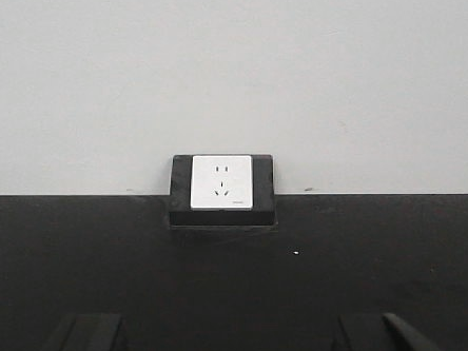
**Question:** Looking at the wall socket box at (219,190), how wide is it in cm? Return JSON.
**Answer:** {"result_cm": 14.6}

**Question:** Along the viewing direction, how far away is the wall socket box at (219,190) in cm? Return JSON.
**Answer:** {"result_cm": 72.6}

